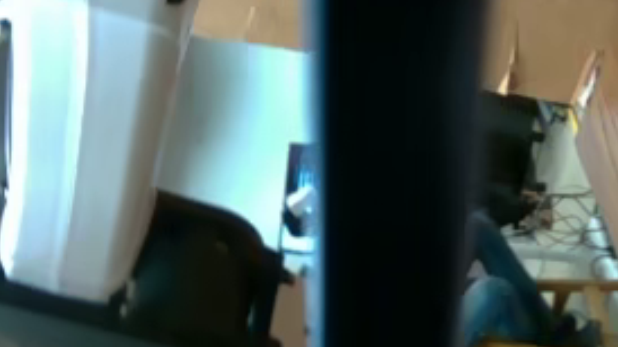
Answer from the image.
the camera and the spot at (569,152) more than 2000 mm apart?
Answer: yep
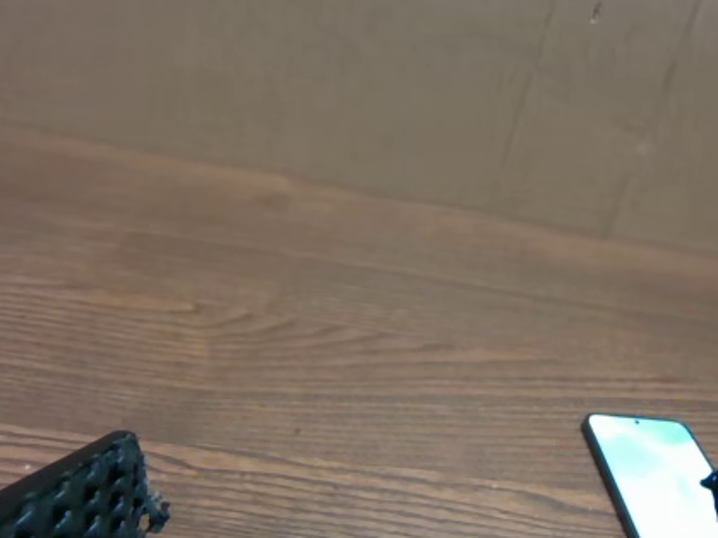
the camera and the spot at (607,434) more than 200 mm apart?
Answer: yep
